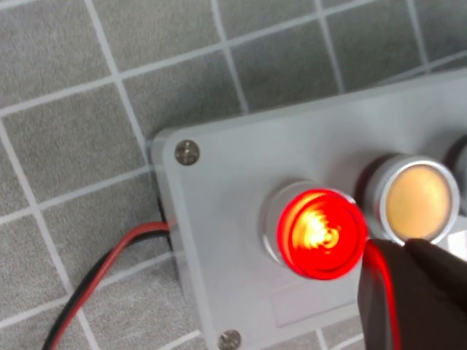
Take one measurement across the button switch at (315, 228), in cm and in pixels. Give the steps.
Actual span ≈ 2.3 cm
Edges: (302, 274), (327, 189)
Span in the image = √((327 - 302)² + (274 - 189)²) = 89 px
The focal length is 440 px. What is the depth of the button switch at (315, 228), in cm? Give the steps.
Distance = focal length × actual span / span in the image = 440 × 2.3 / 89 = 11.4 cm
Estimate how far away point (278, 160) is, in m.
0.128
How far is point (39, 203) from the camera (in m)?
0.174
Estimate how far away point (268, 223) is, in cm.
12.4
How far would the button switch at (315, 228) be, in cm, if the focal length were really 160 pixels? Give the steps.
Distance = focal length × actual span / span in the image = 160 × 2.3 / 89 = 4.1 cm
